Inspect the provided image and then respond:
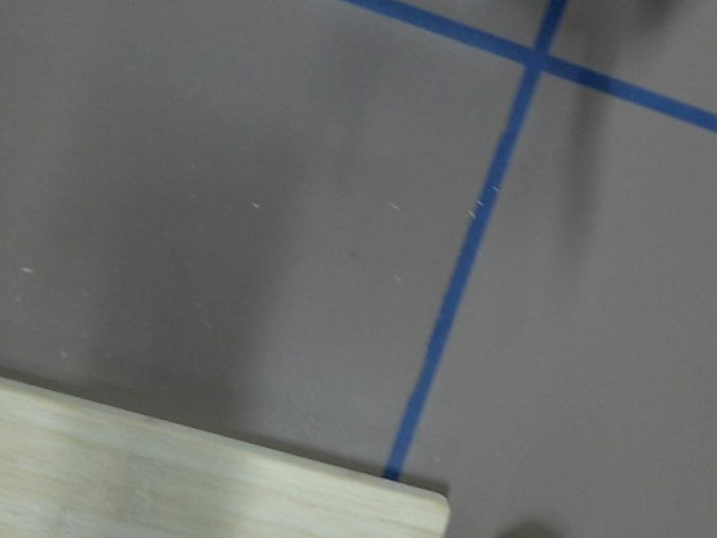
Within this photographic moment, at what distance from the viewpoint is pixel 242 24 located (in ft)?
1.111

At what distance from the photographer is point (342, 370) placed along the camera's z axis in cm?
35.2

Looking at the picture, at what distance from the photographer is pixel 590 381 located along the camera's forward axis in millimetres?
358

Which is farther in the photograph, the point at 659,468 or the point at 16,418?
the point at 659,468

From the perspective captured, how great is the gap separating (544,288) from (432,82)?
0.442ft

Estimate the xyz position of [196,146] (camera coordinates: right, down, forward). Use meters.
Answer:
(-0.090, -0.068, 0.342)

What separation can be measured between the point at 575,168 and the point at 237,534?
28.2 centimetres

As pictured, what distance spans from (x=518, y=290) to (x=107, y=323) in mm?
235

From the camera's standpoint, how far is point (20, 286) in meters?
0.343

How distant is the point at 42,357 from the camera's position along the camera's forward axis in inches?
13.59

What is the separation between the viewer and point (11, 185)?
340 millimetres

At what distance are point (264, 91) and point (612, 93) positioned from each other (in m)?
0.197

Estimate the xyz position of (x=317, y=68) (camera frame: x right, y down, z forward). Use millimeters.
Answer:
(-23, -112, 341)

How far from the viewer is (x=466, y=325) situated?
353 mm

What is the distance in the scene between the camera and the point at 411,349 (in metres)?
0.353

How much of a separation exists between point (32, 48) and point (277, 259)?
0.576 ft

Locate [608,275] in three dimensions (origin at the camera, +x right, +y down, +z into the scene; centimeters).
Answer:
(14.6, 0.4, 35.5)

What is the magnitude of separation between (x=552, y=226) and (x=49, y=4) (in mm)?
305

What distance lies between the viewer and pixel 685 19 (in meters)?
0.348
